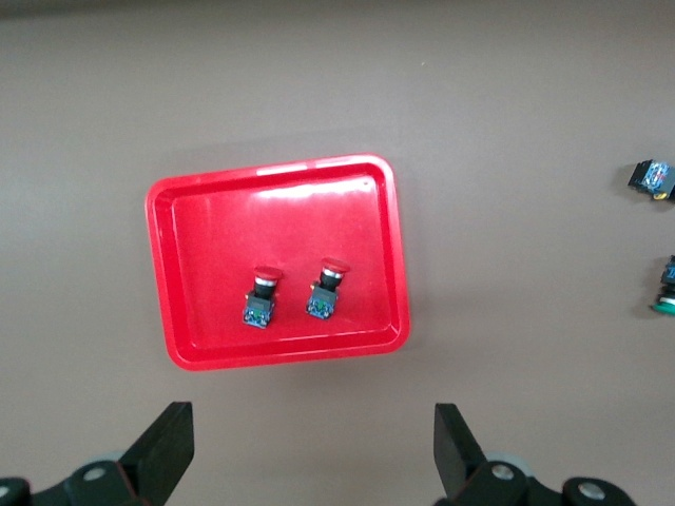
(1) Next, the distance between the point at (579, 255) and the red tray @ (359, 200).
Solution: approx 30.8 cm
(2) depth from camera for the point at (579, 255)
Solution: The depth is 55.0 cm.
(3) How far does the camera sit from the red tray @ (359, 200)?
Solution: 55.8 cm, roughly.
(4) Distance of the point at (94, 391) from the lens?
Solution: It's 60.1 cm away.
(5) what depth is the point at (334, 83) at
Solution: 54.6 cm.
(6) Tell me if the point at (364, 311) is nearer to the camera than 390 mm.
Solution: no
